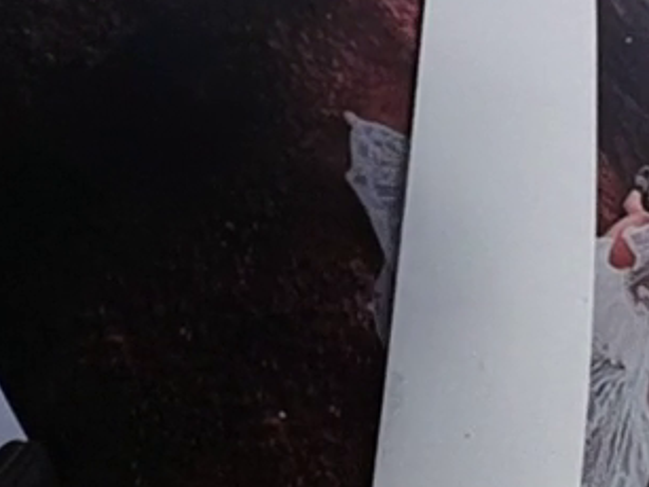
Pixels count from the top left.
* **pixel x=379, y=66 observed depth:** 5.5 inches
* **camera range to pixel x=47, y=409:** 4.3 inches
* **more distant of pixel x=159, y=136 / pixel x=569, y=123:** pixel x=569, y=123
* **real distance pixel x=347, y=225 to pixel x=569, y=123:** 2.5 inches
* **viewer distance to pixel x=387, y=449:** 5.1 inches
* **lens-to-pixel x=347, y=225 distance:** 5.2 inches
